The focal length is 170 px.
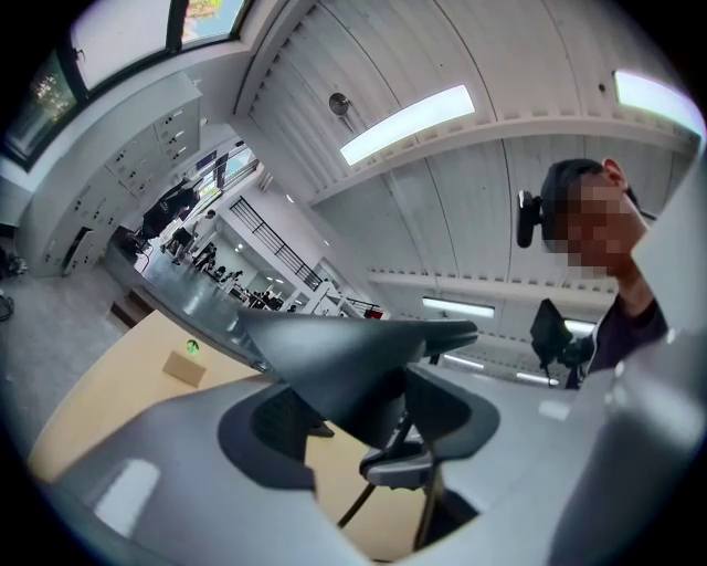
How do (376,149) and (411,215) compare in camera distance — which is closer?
(376,149)

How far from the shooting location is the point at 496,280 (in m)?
1.971

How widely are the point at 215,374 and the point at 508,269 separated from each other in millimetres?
2843

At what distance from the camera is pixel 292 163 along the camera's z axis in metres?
2.155

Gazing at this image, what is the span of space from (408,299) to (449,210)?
244.3 centimetres

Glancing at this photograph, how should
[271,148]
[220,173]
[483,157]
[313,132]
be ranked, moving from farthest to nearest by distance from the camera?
1. [220,173]
2. [271,148]
3. [313,132]
4. [483,157]

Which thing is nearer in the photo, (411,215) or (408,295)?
(411,215)

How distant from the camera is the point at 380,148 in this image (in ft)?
3.824

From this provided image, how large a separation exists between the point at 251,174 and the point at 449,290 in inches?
298.02

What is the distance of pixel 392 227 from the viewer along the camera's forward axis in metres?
2.304

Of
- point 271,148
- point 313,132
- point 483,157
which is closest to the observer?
point 483,157

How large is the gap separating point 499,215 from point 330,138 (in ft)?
6.694

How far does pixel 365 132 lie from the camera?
109.2 centimetres

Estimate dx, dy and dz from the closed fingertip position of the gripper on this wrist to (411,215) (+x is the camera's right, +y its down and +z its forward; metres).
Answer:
(0.643, -0.878, 1.770)

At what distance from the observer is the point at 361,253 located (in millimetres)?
3286

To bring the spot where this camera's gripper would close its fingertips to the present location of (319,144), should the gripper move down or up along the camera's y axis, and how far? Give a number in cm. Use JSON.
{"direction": "up", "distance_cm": 179.6}

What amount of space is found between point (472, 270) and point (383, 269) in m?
1.674

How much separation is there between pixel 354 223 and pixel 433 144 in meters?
1.765

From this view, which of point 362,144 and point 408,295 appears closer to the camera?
point 362,144

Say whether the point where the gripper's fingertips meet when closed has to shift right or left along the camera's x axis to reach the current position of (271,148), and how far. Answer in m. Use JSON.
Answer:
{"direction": "left", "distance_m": 1.319}

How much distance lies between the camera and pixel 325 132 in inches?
60.09

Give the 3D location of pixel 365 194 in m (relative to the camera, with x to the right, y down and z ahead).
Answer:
(0.099, -1.180, 2.047)

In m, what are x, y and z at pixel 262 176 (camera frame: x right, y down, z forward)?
(-3.911, -4.398, 5.616)

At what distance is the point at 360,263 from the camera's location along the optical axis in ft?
11.541

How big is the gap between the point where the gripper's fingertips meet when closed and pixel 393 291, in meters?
3.797

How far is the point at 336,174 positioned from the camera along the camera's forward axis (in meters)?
2.009

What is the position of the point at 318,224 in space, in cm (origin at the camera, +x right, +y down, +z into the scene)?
(-69.4, -104.2, 284.5)
